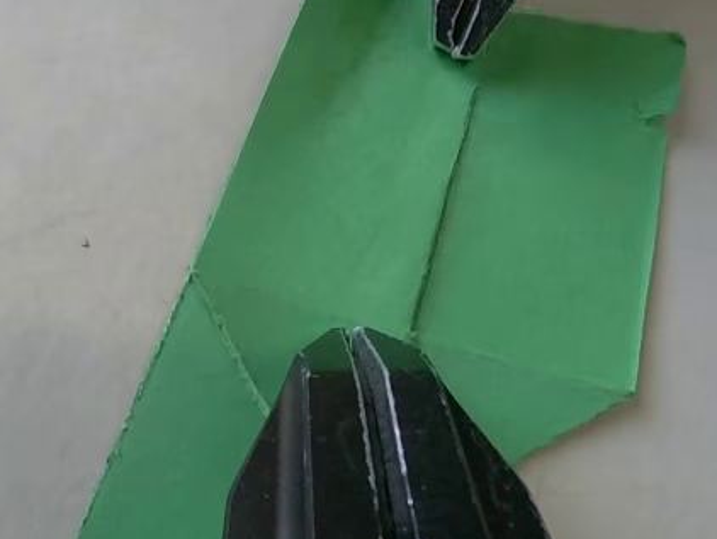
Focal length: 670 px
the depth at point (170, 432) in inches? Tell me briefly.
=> Roughly 3.7 inches from the viewpoint.
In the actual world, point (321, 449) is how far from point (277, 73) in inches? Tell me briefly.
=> It comes to 3.3 inches.
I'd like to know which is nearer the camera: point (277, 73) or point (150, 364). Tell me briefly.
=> The closer one is point (150, 364).
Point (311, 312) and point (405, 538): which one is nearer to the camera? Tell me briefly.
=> Point (405, 538) is closest.
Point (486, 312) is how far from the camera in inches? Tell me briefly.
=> 4.3 inches from the camera.
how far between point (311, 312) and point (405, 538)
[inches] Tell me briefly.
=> roughly 2.0 inches
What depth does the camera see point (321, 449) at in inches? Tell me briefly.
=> That's 2.5 inches.
